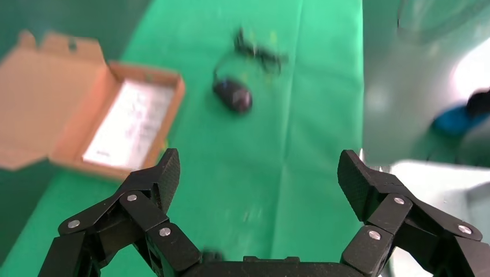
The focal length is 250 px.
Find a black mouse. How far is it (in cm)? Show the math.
Position in the image: (230, 90)
Edges: (221, 79), (248, 110)
Size in the image = sqrt((248 - 221)^2 + (110 - 79)^2) = 41 px
True size ≈ 8.4 cm
Distance = focal length * true size / size in the image = 250 * 8.4 / 41 = 51.2 cm
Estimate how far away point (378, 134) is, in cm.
48.1
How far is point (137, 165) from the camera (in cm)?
46.5
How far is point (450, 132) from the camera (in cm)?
48.1
